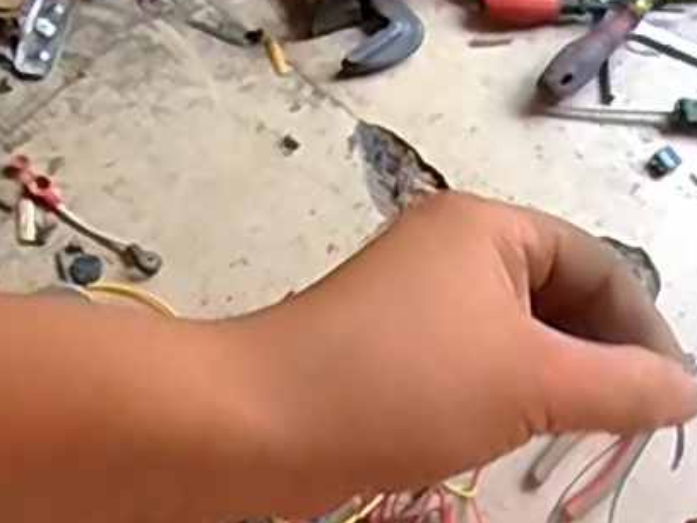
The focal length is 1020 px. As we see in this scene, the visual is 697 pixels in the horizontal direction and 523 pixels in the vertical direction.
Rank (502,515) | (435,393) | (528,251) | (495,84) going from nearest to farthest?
1. (435,393)
2. (528,251)
3. (502,515)
4. (495,84)

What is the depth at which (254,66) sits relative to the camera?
83.4cm

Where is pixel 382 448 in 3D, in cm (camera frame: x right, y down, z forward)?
(0.8, 4.2, 22.7)

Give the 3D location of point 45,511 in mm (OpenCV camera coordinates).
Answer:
(-71, 59, 242)

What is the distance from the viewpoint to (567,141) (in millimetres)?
800

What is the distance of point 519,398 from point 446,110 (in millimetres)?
605

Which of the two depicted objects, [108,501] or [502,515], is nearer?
[108,501]

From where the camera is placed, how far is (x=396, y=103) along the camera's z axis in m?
0.82

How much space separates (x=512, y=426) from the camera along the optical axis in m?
0.23

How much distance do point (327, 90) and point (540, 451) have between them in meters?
0.33

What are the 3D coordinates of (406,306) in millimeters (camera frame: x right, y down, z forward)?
(14, 11, 240)

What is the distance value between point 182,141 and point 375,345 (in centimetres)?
60.2

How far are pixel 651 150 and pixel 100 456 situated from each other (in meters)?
0.66

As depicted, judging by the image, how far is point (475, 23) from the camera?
0.84 meters

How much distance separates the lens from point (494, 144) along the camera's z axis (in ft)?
2.62

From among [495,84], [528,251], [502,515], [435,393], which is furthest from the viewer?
[495,84]

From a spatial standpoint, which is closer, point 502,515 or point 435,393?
point 435,393

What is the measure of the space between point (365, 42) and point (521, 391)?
0.62 m

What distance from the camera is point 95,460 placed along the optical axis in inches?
8.69

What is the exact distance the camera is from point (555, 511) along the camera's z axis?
2.276ft

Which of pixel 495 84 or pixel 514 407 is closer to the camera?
pixel 514 407

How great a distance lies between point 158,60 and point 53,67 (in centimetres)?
8.1

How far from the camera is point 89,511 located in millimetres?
240
